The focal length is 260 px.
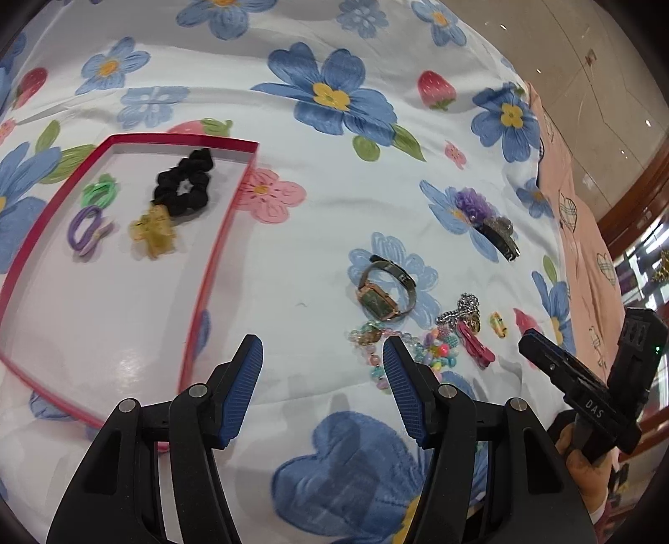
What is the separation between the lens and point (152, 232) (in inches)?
6.69

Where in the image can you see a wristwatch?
[385, 288]

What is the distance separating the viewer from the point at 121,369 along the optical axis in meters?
0.13

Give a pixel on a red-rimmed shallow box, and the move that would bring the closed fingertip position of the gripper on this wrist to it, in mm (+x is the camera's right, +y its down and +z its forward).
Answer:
(218, 247), offset (-76, -55, 47)

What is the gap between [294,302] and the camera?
20.0 cm

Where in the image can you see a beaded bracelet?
(376, 347)

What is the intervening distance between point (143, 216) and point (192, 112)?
0.717 ft

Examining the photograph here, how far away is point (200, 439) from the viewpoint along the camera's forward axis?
0.175ft

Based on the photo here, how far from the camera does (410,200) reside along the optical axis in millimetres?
326

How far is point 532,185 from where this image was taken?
462mm

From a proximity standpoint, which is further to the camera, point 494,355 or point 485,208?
point 485,208

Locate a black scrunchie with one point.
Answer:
(183,184)

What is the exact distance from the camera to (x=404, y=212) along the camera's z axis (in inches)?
12.02

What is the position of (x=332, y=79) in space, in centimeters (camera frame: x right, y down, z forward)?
(1.9, -38.6, 40.1)

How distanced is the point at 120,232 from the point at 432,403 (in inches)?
10.24

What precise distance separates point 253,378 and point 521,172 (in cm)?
76.3

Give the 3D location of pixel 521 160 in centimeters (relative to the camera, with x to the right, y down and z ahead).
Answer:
(54.7, -31.5, 50.1)

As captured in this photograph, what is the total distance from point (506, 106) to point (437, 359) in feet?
2.37

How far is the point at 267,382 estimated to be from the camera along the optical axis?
6.25 inches

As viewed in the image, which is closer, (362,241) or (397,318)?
(397,318)

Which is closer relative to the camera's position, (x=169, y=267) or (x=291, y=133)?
(x=169, y=267)
